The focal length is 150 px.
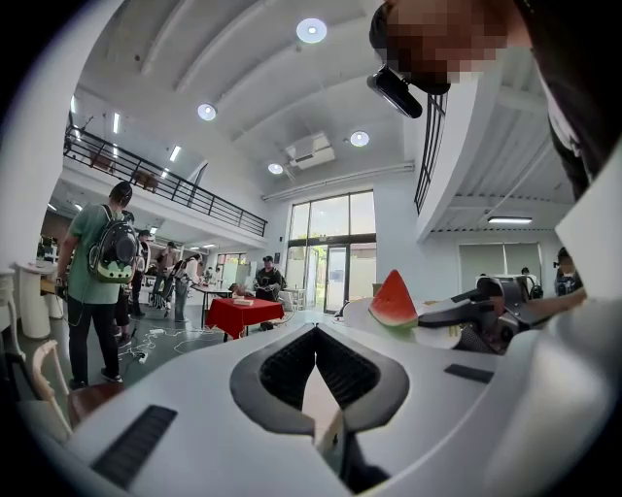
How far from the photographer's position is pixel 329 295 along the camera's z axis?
5.003 m

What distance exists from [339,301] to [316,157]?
4.956 m

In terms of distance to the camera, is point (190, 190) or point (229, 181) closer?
point (190, 190)

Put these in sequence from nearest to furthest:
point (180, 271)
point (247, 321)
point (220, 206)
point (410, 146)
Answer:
point (247, 321) < point (180, 271) < point (410, 146) < point (220, 206)

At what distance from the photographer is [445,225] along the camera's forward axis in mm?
3063

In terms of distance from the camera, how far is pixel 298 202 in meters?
6.236

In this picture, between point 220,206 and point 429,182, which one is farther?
point 220,206

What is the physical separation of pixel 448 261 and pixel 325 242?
156.57 inches

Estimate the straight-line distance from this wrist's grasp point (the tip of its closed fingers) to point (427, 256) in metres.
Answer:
4.695

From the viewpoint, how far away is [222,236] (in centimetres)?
454.9

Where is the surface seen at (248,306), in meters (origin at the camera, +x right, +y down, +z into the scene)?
(-0.818, 0.688, 1.687)

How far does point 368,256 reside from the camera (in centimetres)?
462.6

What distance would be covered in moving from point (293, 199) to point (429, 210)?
5089 mm

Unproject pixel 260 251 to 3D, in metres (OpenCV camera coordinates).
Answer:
(-2.318, 0.033, 6.224)

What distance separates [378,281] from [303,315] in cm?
253.2

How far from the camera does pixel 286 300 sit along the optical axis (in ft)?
16.048

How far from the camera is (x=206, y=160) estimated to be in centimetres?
413.8

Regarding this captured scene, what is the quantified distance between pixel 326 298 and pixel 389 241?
9.270 feet

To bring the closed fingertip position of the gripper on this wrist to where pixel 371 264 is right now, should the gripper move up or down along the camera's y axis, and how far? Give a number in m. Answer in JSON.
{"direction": "down", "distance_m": 0.376}

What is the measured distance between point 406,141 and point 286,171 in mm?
4258

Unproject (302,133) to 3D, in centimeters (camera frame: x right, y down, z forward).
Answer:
(-39.8, -413.6, 435.6)

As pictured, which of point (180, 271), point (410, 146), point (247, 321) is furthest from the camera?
point (410, 146)

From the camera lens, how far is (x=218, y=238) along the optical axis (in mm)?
5072

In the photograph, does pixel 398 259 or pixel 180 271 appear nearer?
pixel 180 271

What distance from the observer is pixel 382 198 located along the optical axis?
448.6 centimetres

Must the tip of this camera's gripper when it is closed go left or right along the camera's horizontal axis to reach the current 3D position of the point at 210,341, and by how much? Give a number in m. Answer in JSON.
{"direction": "left", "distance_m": 1.657}

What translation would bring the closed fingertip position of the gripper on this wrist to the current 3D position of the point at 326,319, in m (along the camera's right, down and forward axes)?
(0.348, 1.999, 4.042)
